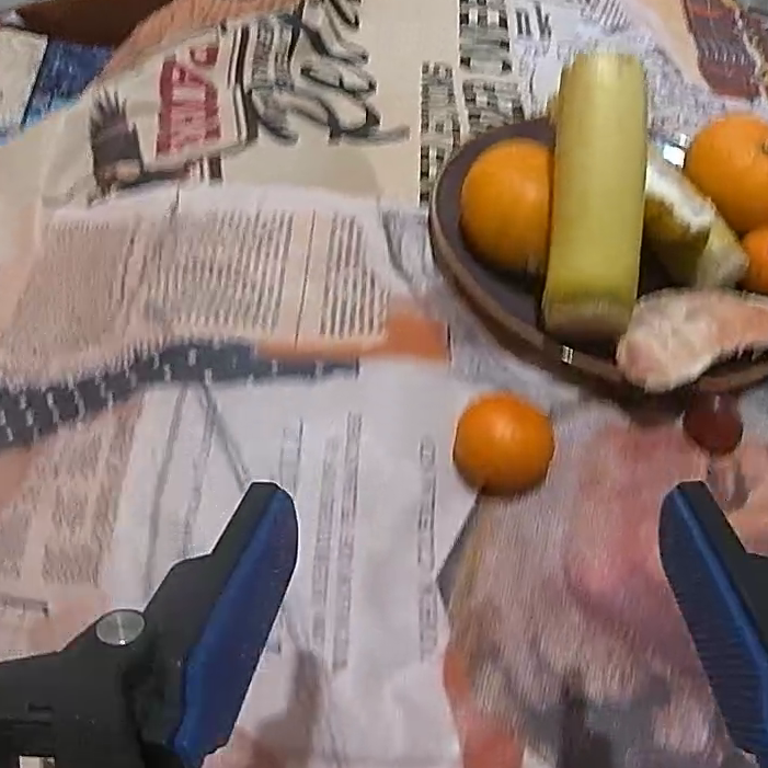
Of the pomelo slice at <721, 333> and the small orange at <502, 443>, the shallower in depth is the small orange.
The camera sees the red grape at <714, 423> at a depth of 25.1 centimeters.
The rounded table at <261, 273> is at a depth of 28.1 centimeters.
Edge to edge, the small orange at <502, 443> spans 3.4 centimeters.
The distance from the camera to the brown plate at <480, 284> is 28.7 centimeters.
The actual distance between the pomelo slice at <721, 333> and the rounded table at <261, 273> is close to 19.5 centimeters.
